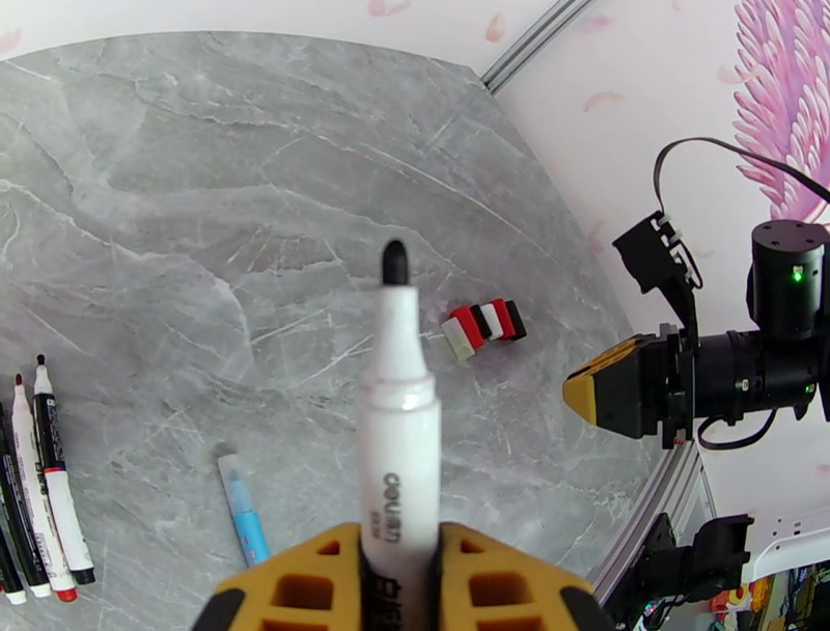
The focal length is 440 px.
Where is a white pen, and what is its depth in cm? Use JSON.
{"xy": [398, 406], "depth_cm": 6.8}
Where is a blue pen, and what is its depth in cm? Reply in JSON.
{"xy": [246, 518], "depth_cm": 21.9}
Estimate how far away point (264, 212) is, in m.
0.32
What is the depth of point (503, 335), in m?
0.40
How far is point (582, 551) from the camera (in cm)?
36.6
